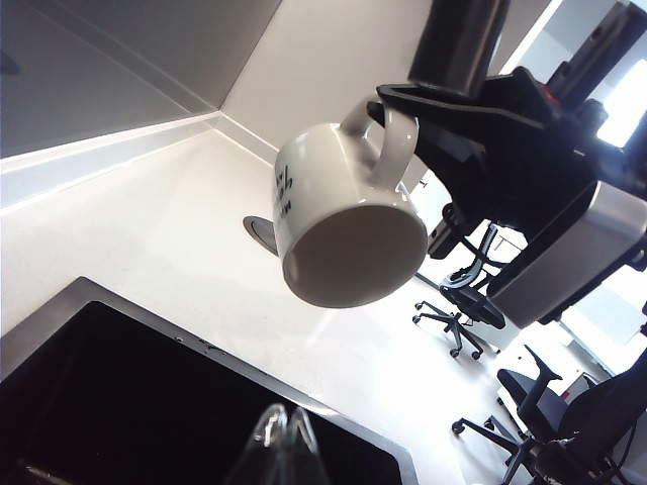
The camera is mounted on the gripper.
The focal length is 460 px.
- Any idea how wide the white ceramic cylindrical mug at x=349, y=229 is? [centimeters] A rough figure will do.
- 9 cm
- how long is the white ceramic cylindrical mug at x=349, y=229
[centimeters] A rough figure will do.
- 12 cm
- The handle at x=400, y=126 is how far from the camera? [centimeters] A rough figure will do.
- 25 cm
